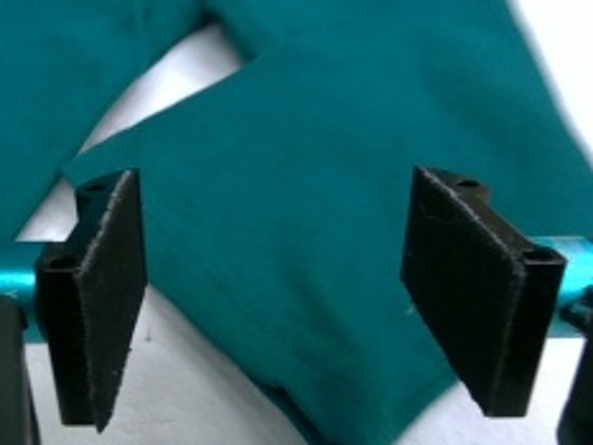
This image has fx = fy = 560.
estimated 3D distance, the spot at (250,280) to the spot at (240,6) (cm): 11.6
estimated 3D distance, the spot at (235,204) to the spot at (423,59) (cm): 9.8
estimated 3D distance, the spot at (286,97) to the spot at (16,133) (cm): 8.3
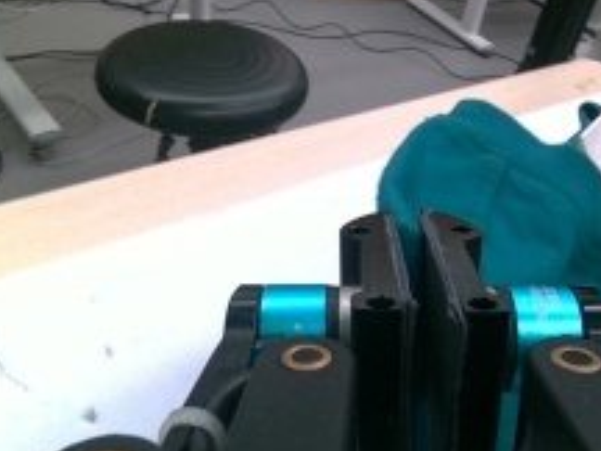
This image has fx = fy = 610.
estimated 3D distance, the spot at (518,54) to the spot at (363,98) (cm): 80.0
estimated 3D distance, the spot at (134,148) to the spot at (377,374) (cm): 152.9
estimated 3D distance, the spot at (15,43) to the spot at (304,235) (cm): 183.0
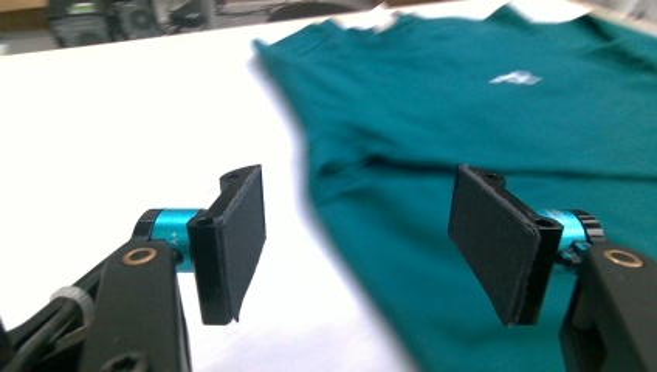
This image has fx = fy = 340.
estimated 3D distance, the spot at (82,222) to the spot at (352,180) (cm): 14.7
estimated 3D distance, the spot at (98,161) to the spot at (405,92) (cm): 23.0
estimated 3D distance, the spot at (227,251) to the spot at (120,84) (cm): 26.5
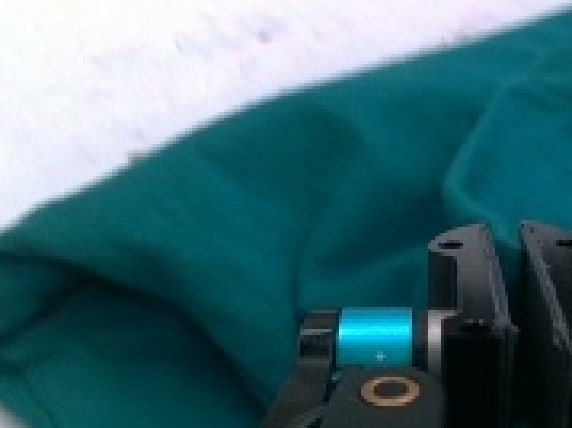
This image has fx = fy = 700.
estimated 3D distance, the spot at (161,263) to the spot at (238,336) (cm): 2.4
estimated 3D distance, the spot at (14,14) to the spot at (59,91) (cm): 4.4
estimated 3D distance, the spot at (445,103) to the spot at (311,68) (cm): 5.6
